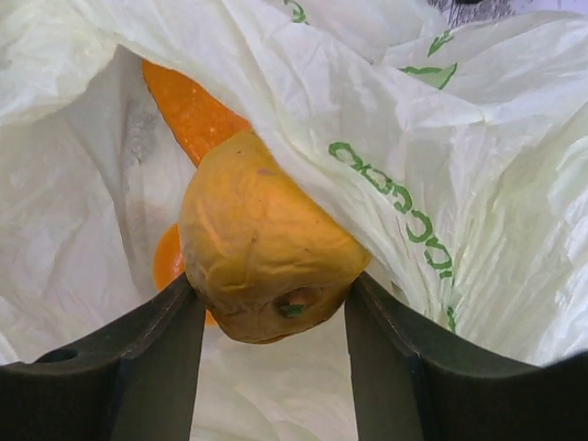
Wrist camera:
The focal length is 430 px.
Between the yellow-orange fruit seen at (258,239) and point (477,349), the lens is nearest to point (477,349).
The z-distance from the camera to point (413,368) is 6.9 cm.
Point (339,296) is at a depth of 12.0 cm.
